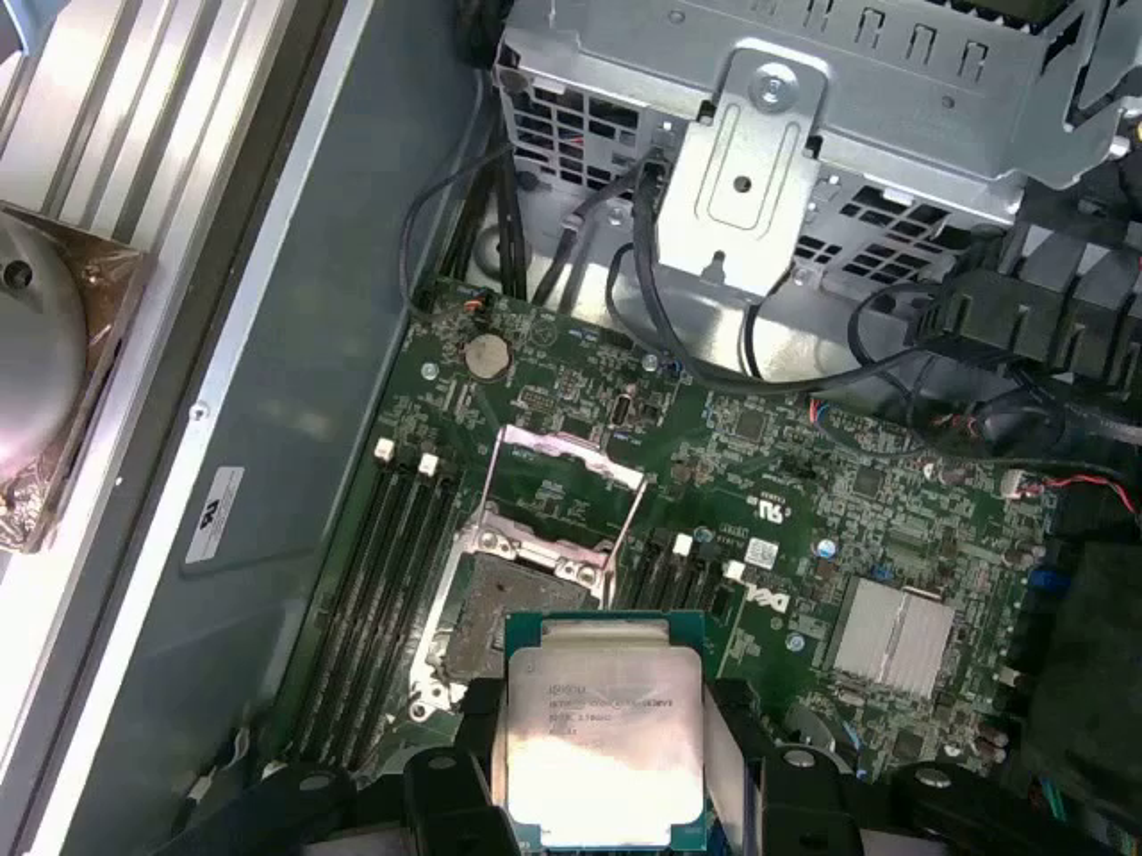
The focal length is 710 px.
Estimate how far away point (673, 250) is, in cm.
24.4
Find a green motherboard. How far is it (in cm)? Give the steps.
Position in the image: (859, 580)
Edge pixels: (342, 512), (989, 711)
Span in the image = sqrt((989 - 342)**2 + (711 - 512)**2) = 677 px
True span ~ 30.1 cm
Depth = focal length * true span / span in the image = 710 * 30.1 / 677 = 31.6 cm
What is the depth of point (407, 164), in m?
0.265
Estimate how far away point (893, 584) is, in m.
0.314
